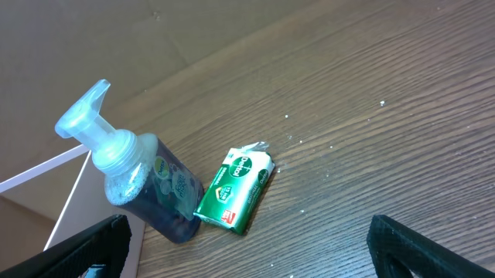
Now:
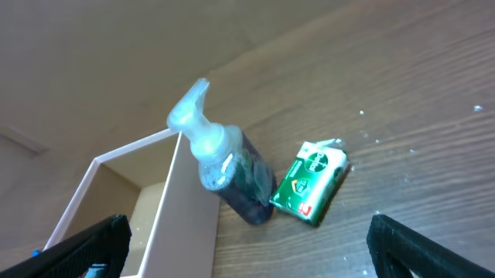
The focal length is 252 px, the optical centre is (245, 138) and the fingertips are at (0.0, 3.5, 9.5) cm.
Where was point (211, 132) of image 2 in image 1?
[115, 138]
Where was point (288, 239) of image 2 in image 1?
[215, 254]
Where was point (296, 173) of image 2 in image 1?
[220, 180]
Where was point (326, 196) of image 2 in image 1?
[251, 201]
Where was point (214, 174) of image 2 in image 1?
[121, 185]
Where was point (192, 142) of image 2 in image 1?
[93, 151]
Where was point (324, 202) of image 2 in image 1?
[250, 208]
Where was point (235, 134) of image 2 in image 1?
[148, 141]
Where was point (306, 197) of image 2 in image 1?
[230, 204]
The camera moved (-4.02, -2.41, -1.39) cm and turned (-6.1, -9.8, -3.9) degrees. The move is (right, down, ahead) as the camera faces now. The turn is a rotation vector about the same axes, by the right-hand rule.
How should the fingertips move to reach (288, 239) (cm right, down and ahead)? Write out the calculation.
Same point in image 1: (215, 254)
Lens distortion: small
Without the rotation = (215, 254) rotated by (6.1, 9.8, 3.9) degrees = (252, 221)
Parallax in x = 252 - 288 = -36 px
Pixels from centre = 252 - 245 = 7 px
Depth = (focal length × move right - pixels from centre × move ahead) / parallax = (252 × (-4.02) - 7 × (-1.39)) / (-36) = (-1013.04 - (-9.73)) / (-36) = -1003.31 / (-36) = 27.9 cm
Right of the camera ≈ 4.8 cm
Down from the camera ≈ 11.3 cm
From the fingertips = (right, down, depth) - fingertips = (4.8, 11.3, 27.9) - (0.0, 3.5, 9.5) = (4.8, 7.8, 18.4) cm
Between the fingers? no
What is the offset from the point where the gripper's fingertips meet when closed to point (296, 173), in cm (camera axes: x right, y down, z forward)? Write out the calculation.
Same point in image 1: (220, 180)
Lens distortion: small
Without the rotation = (220, 180) rotated by (6.1, 9.8, 3.9) degrees = (261, 152)
Parallax in x = 261 - 296 = -35 px
Pixels from centre = 261 - 245 = 16 px
Depth = (focal length × move right - pixels from centre × move ahead) / parallax = (252 × (-4.02) - 16 × (-1.39)) / (-35) = (-1013.04 - (-22.24)) / (-35) = -990.8 / (-35) = 28.3 cm
Right of the camera = (x - centre x) × depth / focal length = (296 - 245) × 28.3 / 252 = 5.7 cm
Down from the camera = (y - centre y) × depth / focal length = (173 - 138) × 28.3 / 252 = 3.9 cm
From the fingertips = (right, down, depth) - fingertips = (5.7, 3.9, 28.3) - (0.0, 3.5, 9.5) = (5.7, 0.4, 18.8) cm
Between the fingers? no
